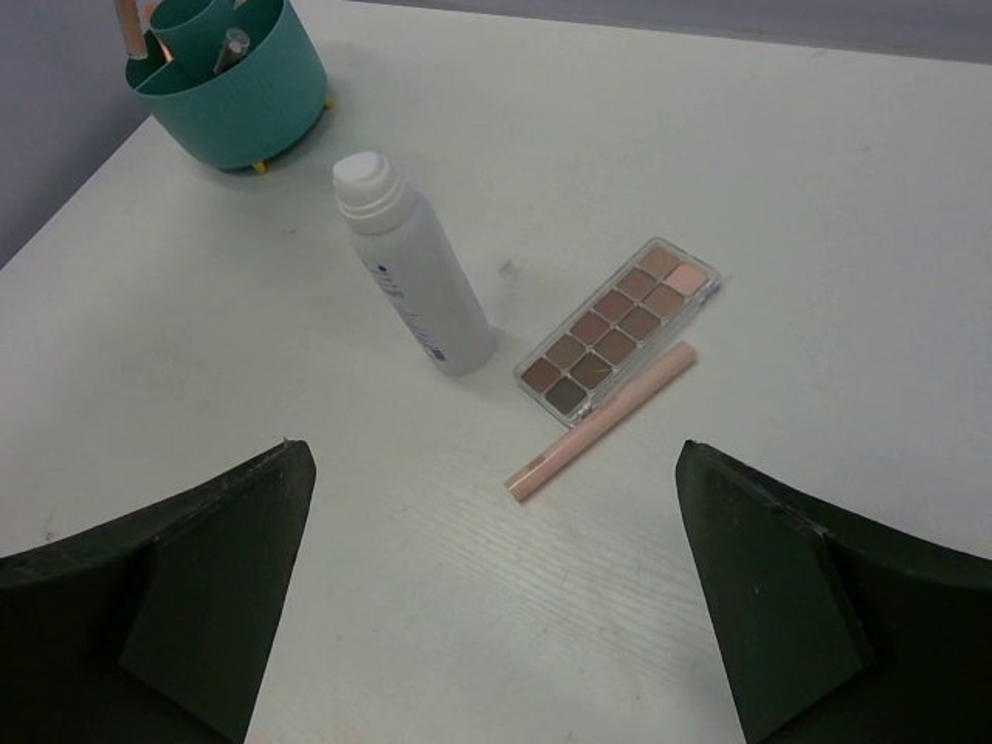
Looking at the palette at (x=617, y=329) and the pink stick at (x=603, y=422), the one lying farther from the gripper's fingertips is the palette.
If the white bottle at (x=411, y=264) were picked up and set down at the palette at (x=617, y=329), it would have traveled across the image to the right.
